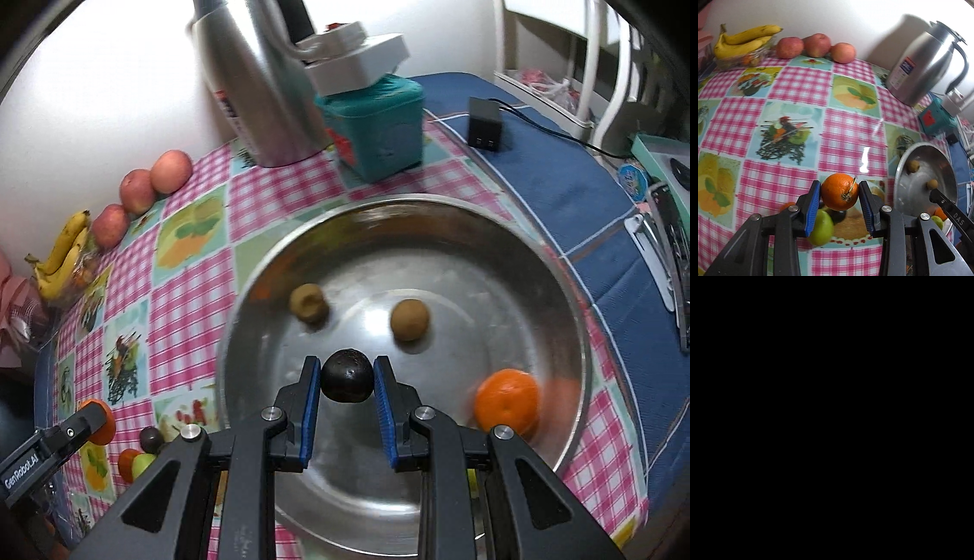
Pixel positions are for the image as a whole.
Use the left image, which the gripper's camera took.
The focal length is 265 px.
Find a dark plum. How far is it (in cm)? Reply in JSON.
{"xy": [347, 381], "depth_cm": 11.5}
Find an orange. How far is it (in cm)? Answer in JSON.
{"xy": [507, 402], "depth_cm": 10.6}
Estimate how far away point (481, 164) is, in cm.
21.1
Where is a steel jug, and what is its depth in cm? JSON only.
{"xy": [259, 91], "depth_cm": 19.2}
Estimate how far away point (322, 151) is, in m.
0.269
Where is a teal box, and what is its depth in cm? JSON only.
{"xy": [379, 125], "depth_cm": 17.1}
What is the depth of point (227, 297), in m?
0.211
